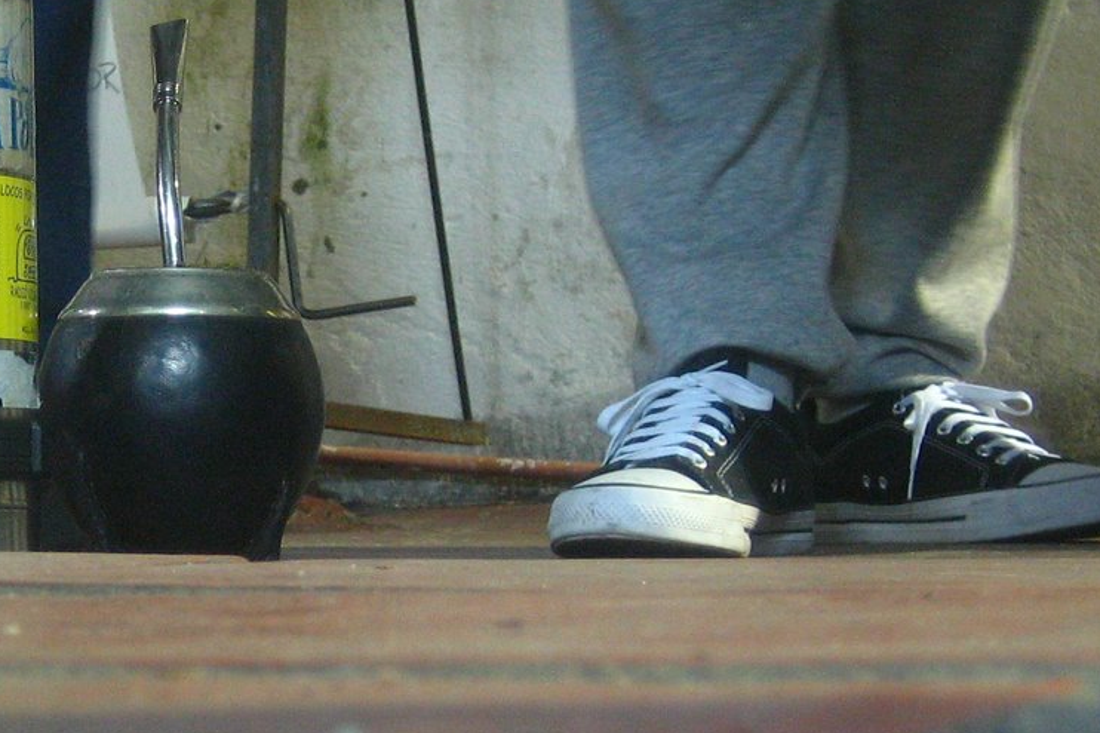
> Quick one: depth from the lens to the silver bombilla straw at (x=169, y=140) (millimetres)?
1268mm
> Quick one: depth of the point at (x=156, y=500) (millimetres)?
1193mm
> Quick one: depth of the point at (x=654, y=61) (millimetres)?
1157mm
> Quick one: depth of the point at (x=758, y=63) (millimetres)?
1146mm
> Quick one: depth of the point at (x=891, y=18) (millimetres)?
1248mm
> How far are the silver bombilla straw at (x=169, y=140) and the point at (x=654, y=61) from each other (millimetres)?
194mm
